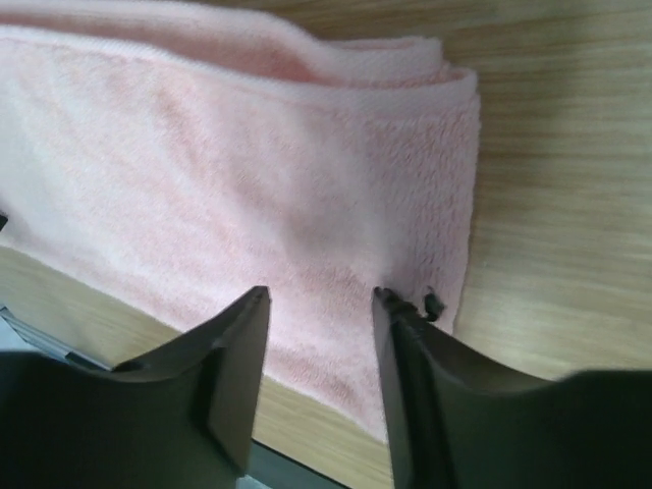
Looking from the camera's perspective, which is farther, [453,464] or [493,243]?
[493,243]

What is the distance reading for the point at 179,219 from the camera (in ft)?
0.637

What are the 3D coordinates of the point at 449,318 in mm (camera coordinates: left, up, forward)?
(-49, -30, 159)

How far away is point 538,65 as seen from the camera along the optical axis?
0.319ft

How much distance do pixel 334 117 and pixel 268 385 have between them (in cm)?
24.2

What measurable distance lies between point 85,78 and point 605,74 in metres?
0.182

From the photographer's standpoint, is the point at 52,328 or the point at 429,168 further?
the point at 52,328

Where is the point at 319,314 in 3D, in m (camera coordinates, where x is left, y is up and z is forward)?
(0.004, -0.032, 0.182)

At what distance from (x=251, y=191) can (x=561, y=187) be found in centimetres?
10.6

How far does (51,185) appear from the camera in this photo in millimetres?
237

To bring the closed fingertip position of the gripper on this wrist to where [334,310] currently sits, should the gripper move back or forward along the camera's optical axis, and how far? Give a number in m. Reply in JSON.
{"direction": "forward", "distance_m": 0.027}

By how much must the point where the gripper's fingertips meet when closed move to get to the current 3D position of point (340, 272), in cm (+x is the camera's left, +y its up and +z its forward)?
(-0.8, 0.6, 1.3)

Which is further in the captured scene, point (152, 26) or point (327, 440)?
point (327, 440)

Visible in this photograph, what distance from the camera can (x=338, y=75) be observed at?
0.110 metres

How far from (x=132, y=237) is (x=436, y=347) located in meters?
0.196

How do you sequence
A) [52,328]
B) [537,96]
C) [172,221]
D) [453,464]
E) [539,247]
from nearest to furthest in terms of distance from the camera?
[453,464] → [537,96] → [539,247] → [172,221] → [52,328]

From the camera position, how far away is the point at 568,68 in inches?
3.72

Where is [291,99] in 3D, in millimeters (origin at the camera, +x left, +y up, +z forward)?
(11, 44, 120)

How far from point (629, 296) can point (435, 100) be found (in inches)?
3.39

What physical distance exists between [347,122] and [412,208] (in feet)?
0.114

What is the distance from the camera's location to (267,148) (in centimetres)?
13.9

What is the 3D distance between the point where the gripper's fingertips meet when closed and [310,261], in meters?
0.020

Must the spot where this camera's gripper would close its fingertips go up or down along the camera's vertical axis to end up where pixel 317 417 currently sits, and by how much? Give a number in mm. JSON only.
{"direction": "down", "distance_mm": 111}

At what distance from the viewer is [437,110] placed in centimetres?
10.6

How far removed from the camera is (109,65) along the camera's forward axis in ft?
0.499

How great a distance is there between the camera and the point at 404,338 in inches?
3.78

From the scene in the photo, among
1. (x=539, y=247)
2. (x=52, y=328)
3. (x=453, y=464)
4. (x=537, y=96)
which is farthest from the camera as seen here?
(x=52, y=328)
